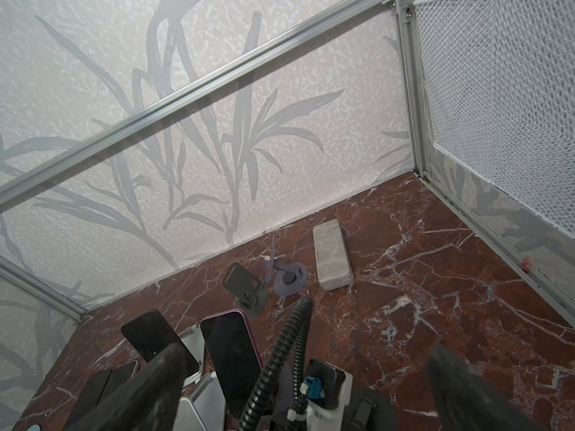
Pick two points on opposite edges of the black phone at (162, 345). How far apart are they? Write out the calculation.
True span ≈ 7.6 cm
Edge pixels: (145, 360), (177, 335)
Apparent span = sqrt((177 - 145)^2 + (360 - 335)^2) = 41 px
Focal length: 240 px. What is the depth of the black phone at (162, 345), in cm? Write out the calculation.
Depth = focal length * true span / apparent span = 240 * 7.6 / 41 = 44.5 cm
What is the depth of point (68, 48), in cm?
47.5
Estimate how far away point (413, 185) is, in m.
0.61
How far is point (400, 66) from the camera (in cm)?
55.6
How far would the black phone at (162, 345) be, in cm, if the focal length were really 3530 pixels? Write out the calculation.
Depth = focal length * true span / apparent span = 3530 * 7.6 / 41 = 654.3 cm
